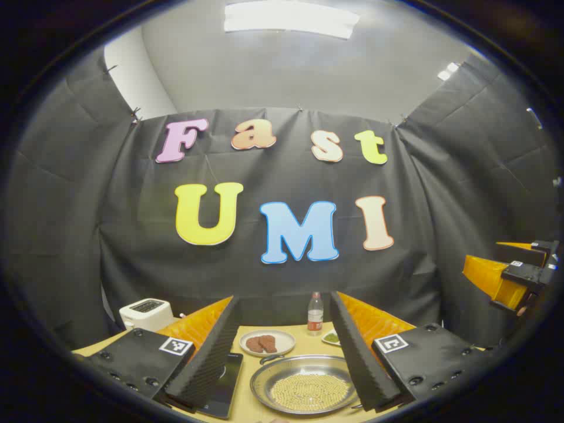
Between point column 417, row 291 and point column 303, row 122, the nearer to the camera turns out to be point column 417, row 291.
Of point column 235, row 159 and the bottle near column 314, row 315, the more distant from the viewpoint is point column 235, row 159.
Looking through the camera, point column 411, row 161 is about 38.0 inches away.
